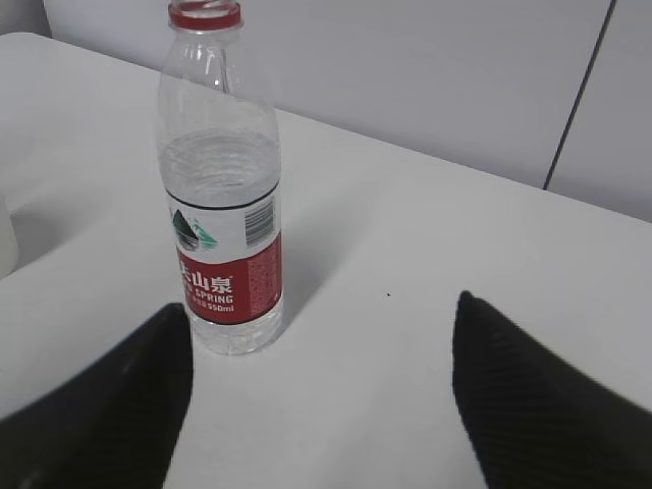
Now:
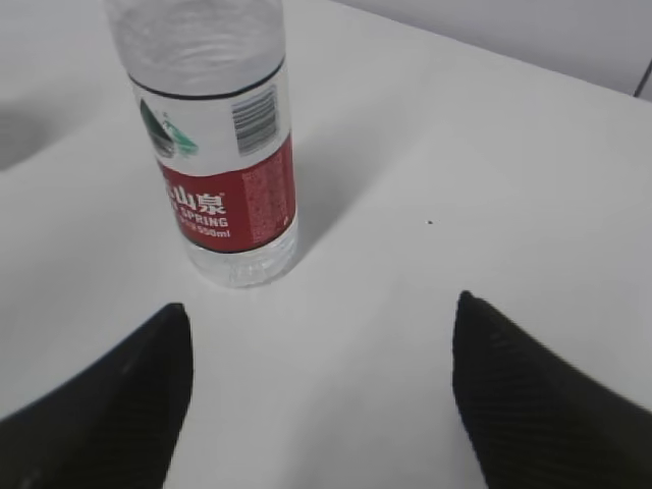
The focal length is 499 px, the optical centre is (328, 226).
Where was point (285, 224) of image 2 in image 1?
[275, 300]
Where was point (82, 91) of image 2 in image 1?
[86, 194]
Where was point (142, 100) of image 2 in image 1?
[177, 210]
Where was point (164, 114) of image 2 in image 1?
[195, 220]
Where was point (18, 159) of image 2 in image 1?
[34, 254]
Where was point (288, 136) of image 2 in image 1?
[279, 232]
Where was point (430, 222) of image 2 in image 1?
[388, 294]
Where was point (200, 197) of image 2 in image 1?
[213, 279]
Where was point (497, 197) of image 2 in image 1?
[441, 273]
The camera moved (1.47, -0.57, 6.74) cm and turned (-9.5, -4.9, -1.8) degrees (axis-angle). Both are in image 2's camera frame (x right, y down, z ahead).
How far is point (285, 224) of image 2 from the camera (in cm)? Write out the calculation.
Same point in image 1: (275, 300)
Lens distortion: small
Without the rotation = (275, 300) rotated by (9.5, 4.9, 1.8) degrees = (317, 216)
Disparity in x = 317 - 285 = 32 px
Pixels from centre = 317 - 328 = -11 px
Depth = (focal length * move right - pixels from centre * move ahead) / disparity = (499 * 1.47 - (-11) * 6.74) / 32 = (733.53 - (-74.14)) / 32 = 807.67 / 32 = 25.2 cm
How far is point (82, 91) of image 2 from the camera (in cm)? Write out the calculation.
Same point in image 1: (86, 194)
Lens distortion: small
Without the rotation = (86, 194) rotated by (9.5, 4.9, 1.8) degrees = (134, 105)
Disparity in x = 134 - 82 = 52 px
Pixels from centre = 134 - 328 = -194 px
Depth = (focal length * move right - pixels from centre * move ahead) / disparity = (499 * 1.47 - (-194) * 6.74) / 52 = (733.53 - (-1307.56)) / 52 = 2041.09 / 52 = 39.3 cm
